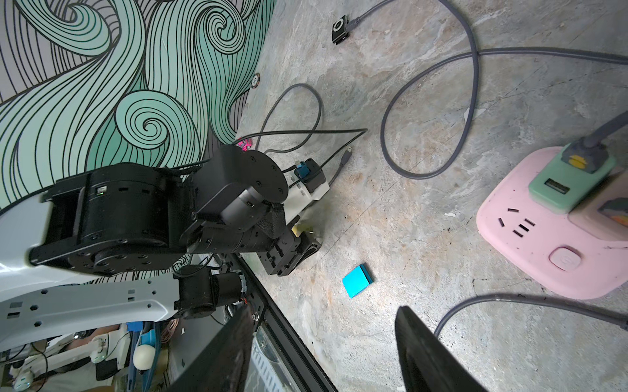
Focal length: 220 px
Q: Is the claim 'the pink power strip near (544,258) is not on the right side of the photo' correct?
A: No.
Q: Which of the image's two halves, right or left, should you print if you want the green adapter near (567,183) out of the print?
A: Left.
